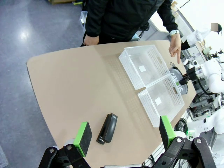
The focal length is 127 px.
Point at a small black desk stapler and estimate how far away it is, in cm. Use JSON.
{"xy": [107, 128], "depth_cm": 42.4}
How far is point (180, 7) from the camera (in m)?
2.712
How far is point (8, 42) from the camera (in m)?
1.118
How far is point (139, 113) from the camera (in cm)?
58.6
